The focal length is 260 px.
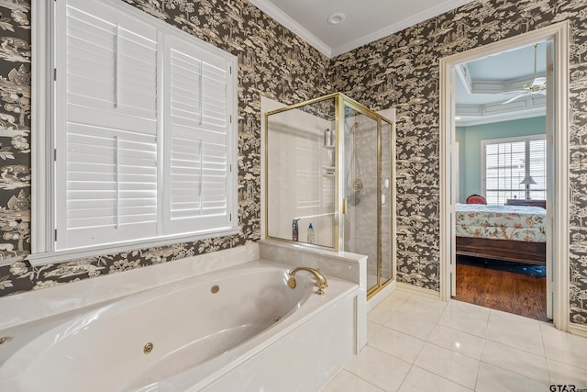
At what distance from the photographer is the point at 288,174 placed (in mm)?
2580

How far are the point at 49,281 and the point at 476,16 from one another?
12.2 ft

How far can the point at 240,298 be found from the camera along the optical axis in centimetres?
196

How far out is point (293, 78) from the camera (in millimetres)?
2754

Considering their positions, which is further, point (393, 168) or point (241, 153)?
point (393, 168)

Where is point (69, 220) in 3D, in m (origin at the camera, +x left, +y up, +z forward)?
(1.24, -0.14, 1.41)

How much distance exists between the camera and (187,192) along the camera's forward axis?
1.90 metres

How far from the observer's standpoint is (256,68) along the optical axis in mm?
2367

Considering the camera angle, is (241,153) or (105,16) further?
(241,153)

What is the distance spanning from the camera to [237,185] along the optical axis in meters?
2.22

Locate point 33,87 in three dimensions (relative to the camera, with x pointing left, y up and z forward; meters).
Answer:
(1.33, 0.55, 1.30)

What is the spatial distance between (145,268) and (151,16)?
5.48ft

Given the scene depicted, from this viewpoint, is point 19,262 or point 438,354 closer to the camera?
point 19,262

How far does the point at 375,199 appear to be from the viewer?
8.66 feet

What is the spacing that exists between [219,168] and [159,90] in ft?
2.23

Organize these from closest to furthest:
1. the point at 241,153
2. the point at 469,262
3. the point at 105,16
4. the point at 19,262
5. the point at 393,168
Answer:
the point at 19,262
the point at 105,16
the point at 241,153
the point at 393,168
the point at 469,262

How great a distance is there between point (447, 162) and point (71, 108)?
2901mm

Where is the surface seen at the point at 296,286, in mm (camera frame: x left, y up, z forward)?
(-24, -666, 1871)

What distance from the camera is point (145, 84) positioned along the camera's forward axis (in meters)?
1.68

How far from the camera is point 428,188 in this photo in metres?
2.57

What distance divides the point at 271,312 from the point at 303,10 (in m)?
2.78

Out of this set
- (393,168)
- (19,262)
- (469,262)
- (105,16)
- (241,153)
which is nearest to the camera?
(19,262)

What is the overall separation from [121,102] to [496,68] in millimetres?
5303
